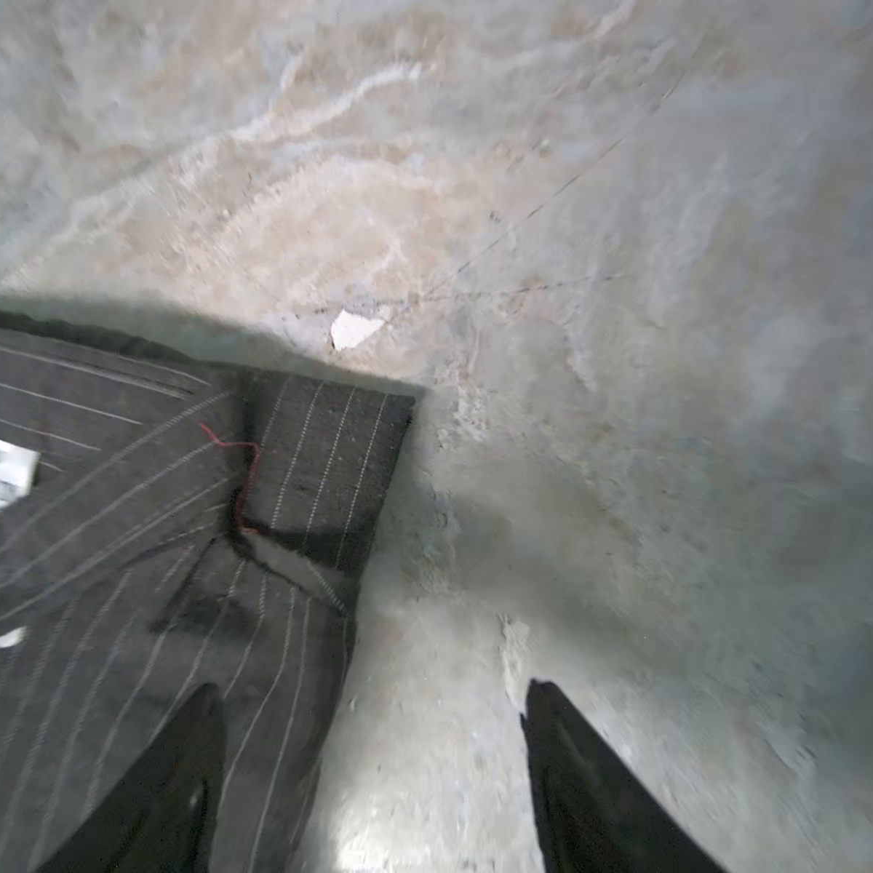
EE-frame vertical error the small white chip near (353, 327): Up 3.4 cm
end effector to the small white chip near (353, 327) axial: 12.7 cm
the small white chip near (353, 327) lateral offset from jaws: Left 0.4 cm
